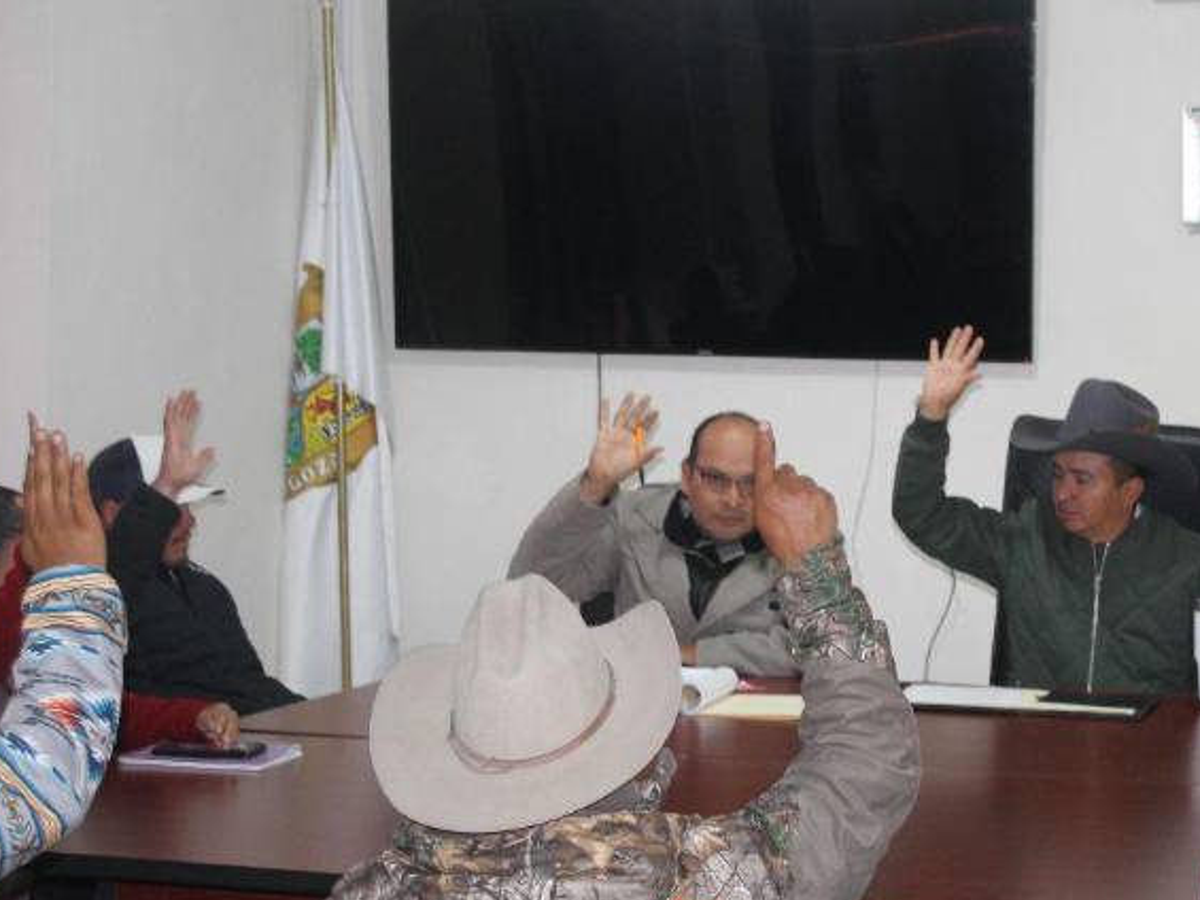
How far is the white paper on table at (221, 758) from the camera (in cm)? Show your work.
Opposite edges: (116, 760), (301, 757)
True size ≈ 28.3 cm
Apparent size = √((301 − 116)² + (760 − 757)²) = 185 px
Focal length ≈ 2000 px
Distance from the camera = focal length × true size ÷ apparent size = 2000 × 28.3 ÷ 185 = 305.9 cm
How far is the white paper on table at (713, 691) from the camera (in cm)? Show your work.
Opposite edges: (681, 683), (740, 683)
True size ≈ 10.6 cm
Apparent size = 740 − 681 = 59 px
Distance from the camera = focal length × true size ÷ apparent size = 2000 × 10.6 ÷ 59 = 359.3 cm
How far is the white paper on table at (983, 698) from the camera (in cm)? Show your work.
Opposite edges: (904, 692), (1045, 696)
True size ≈ 25.5 cm
Apparent size = √((1045 − 904)² + (696 − 692)²) = 141 px
Distance from the camera = focal length × true size ÷ apparent size = 2000 × 25.5 ÷ 141 = 361.7 cm
